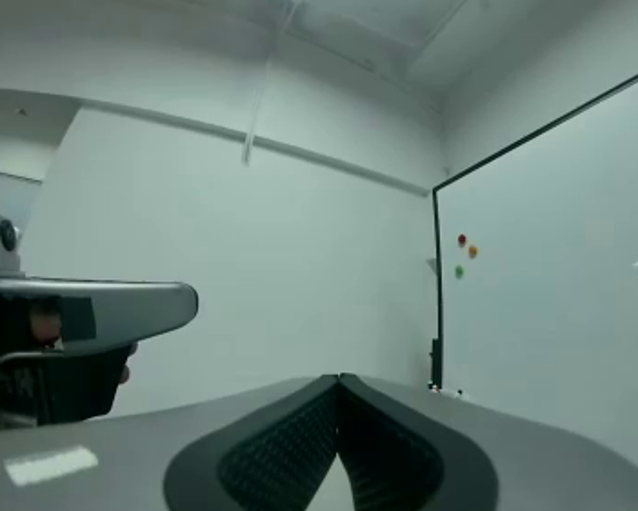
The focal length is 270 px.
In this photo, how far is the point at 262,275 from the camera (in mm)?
1333

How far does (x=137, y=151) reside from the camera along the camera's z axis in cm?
126.4

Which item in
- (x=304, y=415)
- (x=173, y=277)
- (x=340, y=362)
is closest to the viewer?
(x=304, y=415)

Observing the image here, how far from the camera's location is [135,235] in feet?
3.883

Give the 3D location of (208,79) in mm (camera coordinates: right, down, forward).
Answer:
(-681, -1031, 1422)

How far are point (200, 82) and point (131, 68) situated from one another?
441 mm

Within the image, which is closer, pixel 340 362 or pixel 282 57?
pixel 340 362

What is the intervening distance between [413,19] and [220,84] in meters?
1.471

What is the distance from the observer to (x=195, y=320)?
118.6 centimetres

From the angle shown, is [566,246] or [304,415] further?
[566,246]

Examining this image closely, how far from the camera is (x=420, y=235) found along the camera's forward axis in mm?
1705

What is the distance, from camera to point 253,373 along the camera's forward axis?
47.41 inches

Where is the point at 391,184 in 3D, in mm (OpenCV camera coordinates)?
(473, -468, 1724)

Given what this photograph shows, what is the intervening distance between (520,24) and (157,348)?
2824 millimetres

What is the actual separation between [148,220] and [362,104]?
1.521 m

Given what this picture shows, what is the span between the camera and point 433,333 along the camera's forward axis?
1.548 m

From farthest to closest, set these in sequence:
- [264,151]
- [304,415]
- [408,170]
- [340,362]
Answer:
[408,170], [264,151], [340,362], [304,415]

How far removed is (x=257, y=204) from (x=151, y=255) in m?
0.567

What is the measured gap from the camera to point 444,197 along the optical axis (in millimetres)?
923

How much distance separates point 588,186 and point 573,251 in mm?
163

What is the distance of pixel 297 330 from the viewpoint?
1318mm

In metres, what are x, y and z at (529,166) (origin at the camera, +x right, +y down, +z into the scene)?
(0.581, -0.247, 0.610)

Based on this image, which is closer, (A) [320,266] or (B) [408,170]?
(A) [320,266]
